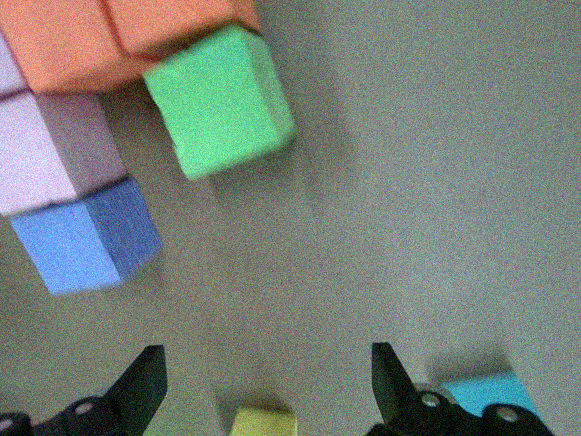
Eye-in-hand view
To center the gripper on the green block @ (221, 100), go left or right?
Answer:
My answer: left.
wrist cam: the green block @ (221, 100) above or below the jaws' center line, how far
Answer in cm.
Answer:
11.8 centimetres up in the tool frame.
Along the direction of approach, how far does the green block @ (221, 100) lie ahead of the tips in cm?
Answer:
It's 2.9 centimetres.
